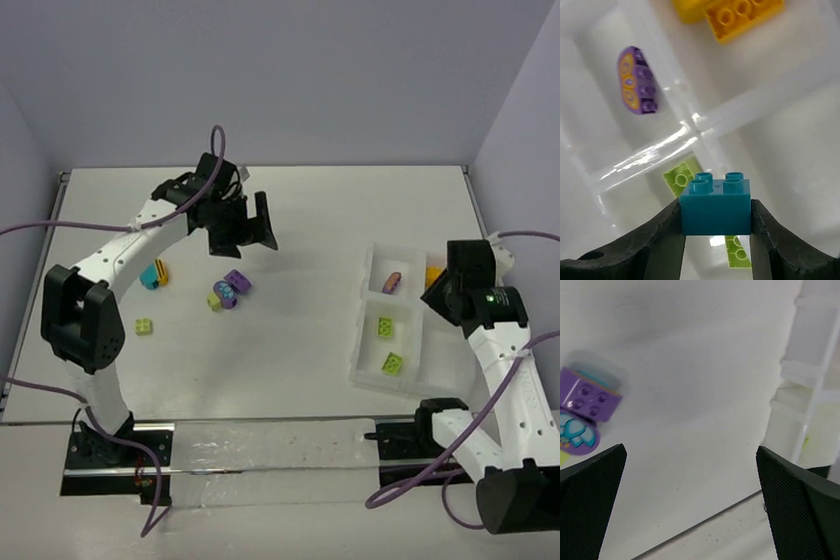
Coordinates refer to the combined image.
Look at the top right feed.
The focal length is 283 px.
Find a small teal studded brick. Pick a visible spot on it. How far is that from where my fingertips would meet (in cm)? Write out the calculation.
Where the fingertips would meet: pixel (717, 206), depth ≈ 14.9 cm
Small teal studded brick: pixel (715, 204), depth ≈ 13.0 cm
Ahead = object depth − fingertip depth = 13.0 − 14.9 = -1.9 cm
Right of the fingertips ≈ 0.0 cm
Down from the fingertips ≈ -0.3 cm
Total distance = √(ahead² + right² + down²) = √((-1.9)² + 0.0² + (-0.3)²) = 1.9 cm
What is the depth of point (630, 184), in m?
0.288
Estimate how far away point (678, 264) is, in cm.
12.3
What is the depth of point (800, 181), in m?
0.286
